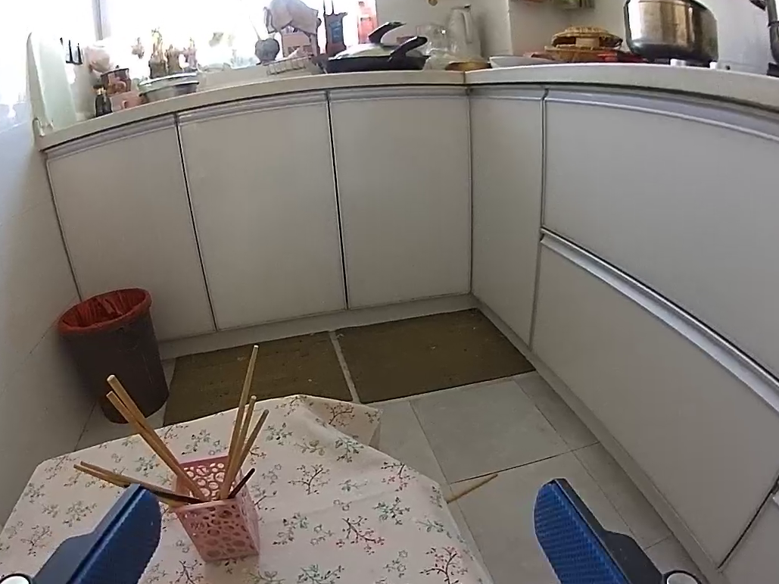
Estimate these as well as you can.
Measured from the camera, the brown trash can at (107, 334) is 101.2 cm away.
